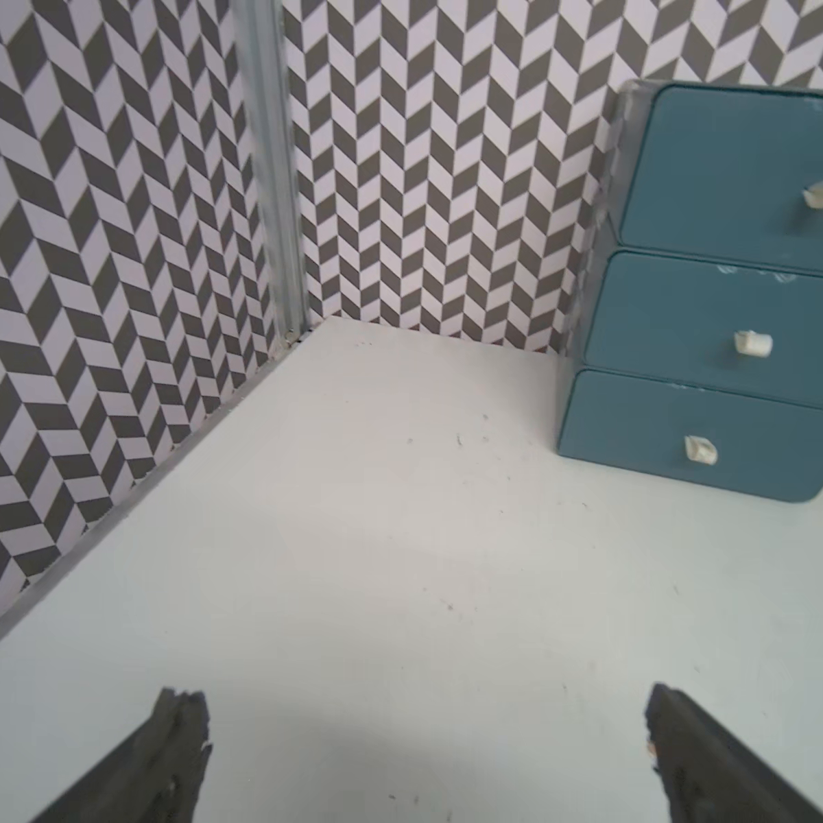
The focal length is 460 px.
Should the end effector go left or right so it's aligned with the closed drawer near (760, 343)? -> right
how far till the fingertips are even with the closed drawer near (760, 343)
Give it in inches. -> 8.2
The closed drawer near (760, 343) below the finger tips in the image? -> no
